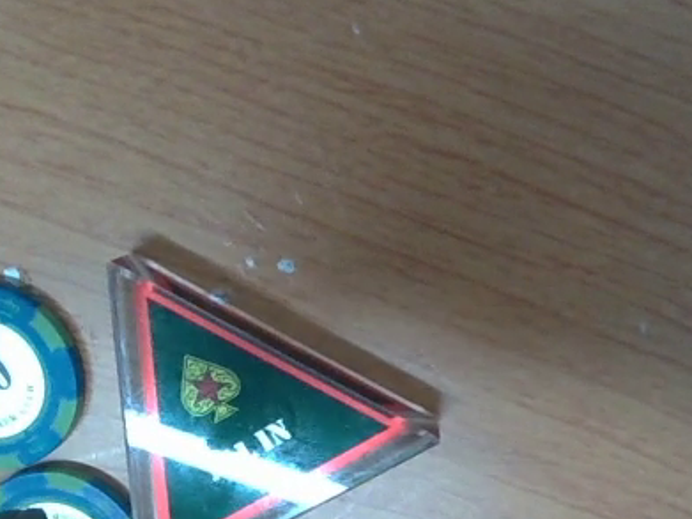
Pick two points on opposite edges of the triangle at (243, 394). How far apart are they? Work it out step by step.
Actual size ~ 6.2 cm
Edge pixels: (162, 238), (305, 513)
Apparent size = sqrt((305 - 162)**2 + (513 - 238)**2) = 310 px
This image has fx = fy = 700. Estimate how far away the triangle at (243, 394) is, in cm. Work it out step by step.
Distance = focal length * actual size / apparent size = 700 * 6.2 / 310 = 14.0 cm
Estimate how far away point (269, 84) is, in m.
0.127
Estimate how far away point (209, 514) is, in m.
0.142
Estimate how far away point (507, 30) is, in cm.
12.1
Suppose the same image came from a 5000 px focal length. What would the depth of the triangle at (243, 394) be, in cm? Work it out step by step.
Distance = focal length * actual size / apparent size = 5000 * 6.2 / 310 = 100.0 cm
